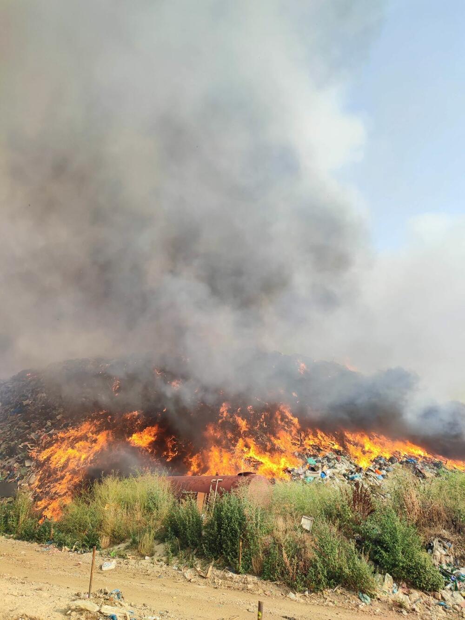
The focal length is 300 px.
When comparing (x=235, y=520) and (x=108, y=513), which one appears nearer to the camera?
(x=235, y=520)

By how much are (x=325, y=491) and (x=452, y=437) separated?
96.0 feet

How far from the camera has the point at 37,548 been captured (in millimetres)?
12844

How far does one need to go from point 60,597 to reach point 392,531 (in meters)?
9.12

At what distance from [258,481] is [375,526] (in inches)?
255

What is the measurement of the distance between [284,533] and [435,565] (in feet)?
14.4

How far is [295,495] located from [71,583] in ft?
28.1

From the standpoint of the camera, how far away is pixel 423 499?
10930 mm

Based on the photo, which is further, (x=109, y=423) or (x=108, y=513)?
(x=109, y=423)

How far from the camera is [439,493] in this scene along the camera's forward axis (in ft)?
37.0

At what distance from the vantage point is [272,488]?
15.0 m

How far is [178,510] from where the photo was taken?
12758 mm

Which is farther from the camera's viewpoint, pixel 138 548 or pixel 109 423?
pixel 109 423

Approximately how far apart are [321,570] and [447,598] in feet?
10.4

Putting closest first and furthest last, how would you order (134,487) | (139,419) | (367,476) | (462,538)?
(462,538) → (134,487) → (367,476) → (139,419)

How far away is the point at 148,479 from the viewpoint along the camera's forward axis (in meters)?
15.6

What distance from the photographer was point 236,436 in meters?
30.4

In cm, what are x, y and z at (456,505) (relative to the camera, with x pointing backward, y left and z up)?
(-1047, -778, -678)

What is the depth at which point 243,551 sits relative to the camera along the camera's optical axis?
31.9ft

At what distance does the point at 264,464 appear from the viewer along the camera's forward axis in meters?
26.4

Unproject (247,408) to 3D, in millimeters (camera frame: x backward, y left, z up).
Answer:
(-34688, -1739, -11292)

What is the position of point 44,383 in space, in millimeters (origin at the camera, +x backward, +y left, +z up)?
(-35906, 22408, -8697)

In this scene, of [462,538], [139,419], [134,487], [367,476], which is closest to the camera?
[462,538]
